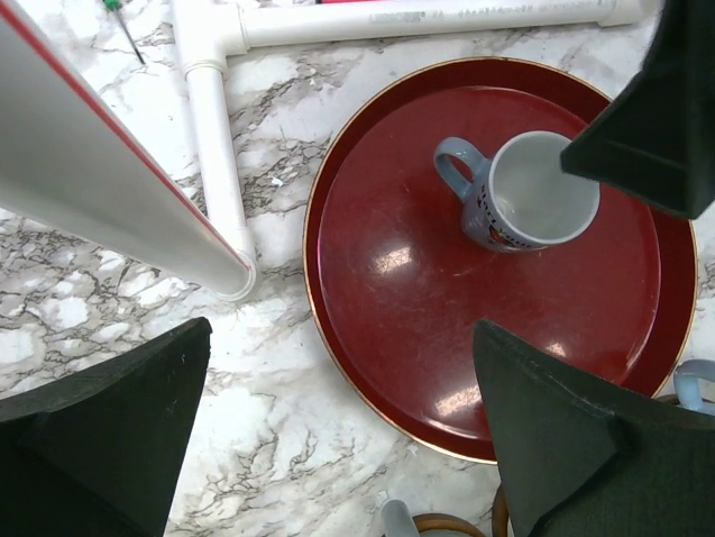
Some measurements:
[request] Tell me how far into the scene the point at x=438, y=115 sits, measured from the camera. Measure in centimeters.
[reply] approx. 35.4 cm
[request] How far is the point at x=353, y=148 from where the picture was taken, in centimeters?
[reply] approx. 34.0 cm
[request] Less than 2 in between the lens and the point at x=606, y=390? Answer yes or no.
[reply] no
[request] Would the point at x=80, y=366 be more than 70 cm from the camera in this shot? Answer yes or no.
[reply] no
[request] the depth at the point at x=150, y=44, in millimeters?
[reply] approx. 339 mm
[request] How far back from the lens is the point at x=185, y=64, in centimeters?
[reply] approx. 31.6 cm
